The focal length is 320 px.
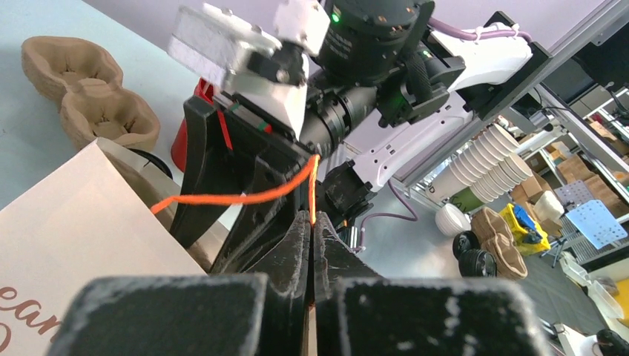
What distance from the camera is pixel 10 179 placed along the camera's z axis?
385mm

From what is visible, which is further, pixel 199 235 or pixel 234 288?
pixel 199 235

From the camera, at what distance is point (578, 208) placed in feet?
10.650

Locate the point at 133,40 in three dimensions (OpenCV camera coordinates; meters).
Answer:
(-0.387, -0.295, 0.670)

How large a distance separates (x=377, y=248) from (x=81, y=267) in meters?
0.581

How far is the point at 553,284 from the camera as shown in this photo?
3108 millimetres

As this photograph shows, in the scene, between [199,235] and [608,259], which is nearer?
[199,235]

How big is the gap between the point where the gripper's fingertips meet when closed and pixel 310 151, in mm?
48

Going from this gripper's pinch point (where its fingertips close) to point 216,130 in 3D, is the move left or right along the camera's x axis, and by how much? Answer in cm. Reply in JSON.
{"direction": "left", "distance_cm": 5.9}

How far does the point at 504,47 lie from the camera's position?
0.358 meters

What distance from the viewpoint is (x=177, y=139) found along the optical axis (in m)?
0.520

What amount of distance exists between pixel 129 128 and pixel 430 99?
1.410 ft

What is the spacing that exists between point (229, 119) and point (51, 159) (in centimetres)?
38.9

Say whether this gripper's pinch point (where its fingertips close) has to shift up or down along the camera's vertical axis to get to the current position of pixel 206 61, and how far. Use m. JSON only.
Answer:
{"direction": "up", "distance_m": 0.069}

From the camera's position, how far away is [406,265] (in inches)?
27.49

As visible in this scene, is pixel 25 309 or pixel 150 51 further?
pixel 150 51

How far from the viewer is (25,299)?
16.5cm

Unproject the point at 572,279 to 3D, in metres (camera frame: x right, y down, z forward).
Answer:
(2.821, 1.099, 3.466)

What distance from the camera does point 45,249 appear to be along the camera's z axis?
0.170 metres

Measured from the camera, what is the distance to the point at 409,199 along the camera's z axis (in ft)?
2.927

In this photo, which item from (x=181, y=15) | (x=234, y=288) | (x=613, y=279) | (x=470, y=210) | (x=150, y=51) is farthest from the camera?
(x=613, y=279)

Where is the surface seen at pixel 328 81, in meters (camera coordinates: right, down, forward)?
(0.009, -0.069, 0.223)

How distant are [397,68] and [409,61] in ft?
0.033

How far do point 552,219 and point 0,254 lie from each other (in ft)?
13.464

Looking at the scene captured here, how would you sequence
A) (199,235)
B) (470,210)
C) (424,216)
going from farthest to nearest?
(470,210) > (424,216) > (199,235)

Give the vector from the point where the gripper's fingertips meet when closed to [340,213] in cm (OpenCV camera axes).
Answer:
(4.3, 4.1, 39.5)

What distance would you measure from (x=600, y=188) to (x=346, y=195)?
14.017 feet
